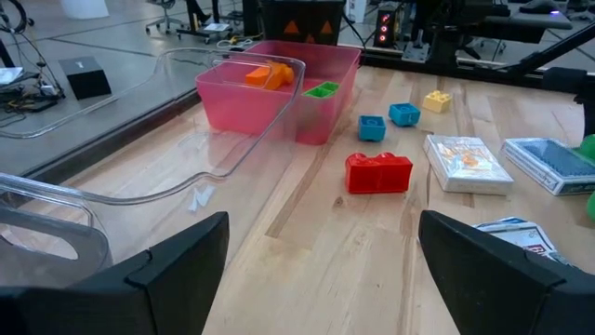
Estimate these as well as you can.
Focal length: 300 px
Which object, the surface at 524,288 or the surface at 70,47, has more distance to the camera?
The surface at 70,47.
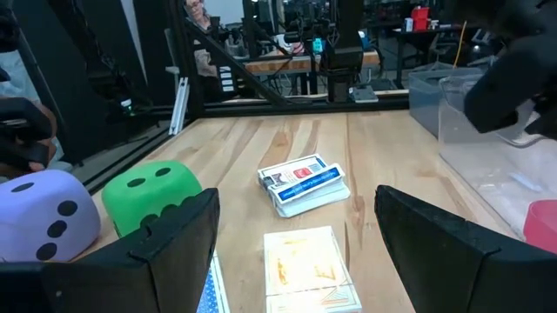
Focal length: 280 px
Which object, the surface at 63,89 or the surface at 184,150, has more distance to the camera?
The surface at 63,89.
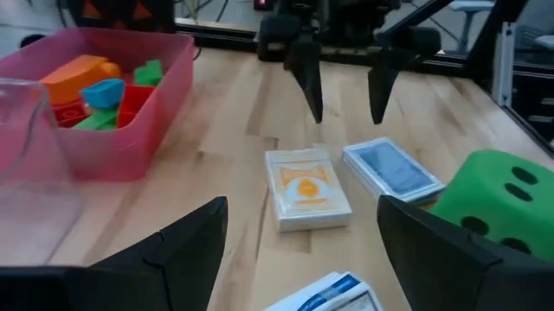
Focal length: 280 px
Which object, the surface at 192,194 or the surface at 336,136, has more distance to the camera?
The surface at 336,136.
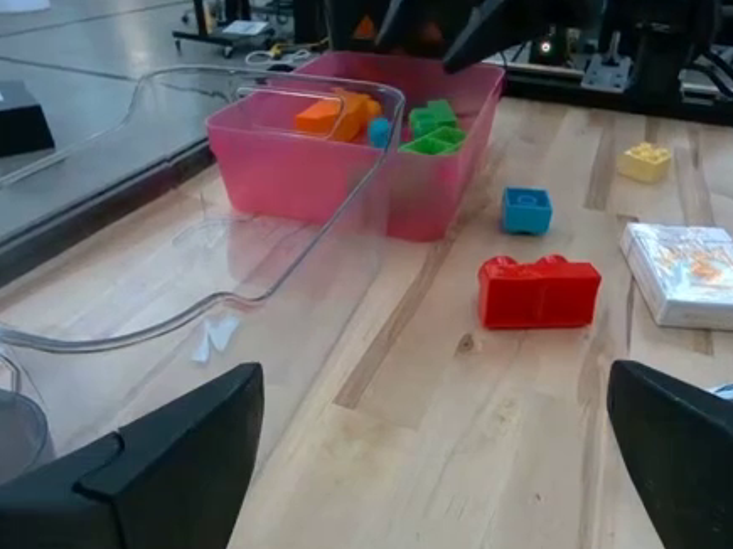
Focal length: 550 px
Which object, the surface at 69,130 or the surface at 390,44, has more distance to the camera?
The surface at 69,130.
